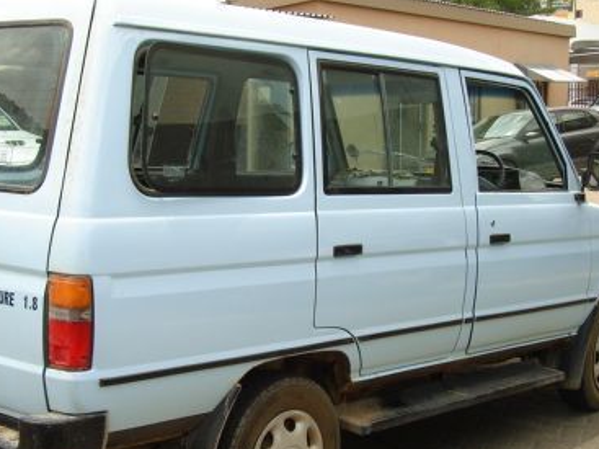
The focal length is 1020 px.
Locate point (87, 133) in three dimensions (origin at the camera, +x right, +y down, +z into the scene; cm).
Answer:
(-68, -29, 324)

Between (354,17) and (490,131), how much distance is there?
1832cm

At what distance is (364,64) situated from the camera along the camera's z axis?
4.27 meters

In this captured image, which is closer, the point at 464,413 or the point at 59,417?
the point at 59,417

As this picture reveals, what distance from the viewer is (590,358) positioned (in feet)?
18.8

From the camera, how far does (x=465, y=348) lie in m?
4.75

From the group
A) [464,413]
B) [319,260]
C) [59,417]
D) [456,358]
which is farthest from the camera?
[464,413]

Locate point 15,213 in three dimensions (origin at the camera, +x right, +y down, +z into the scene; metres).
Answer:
(-0.92, -0.04, 3.28)

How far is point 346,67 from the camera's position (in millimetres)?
4180

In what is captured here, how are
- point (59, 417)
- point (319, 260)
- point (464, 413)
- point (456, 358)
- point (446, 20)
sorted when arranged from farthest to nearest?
point (446, 20)
point (464, 413)
point (456, 358)
point (319, 260)
point (59, 417)

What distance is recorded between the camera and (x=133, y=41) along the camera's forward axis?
3370 mm

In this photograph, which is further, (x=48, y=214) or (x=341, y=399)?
(x=341, y=399)

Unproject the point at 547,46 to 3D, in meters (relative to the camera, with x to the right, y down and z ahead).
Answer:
(7.78, -5.59, 32.73)

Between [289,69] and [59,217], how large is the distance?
1186 millimetres

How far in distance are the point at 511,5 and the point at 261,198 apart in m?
54.4

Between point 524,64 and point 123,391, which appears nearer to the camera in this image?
point 123,391

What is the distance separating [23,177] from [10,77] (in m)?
0.43

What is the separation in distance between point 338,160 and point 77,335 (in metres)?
1.39

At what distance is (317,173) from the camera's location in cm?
393

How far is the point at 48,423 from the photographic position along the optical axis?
3118 mm

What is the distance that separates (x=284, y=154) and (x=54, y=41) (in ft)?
3.12

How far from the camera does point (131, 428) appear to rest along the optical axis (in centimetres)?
333

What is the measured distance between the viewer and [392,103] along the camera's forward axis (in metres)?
4.41
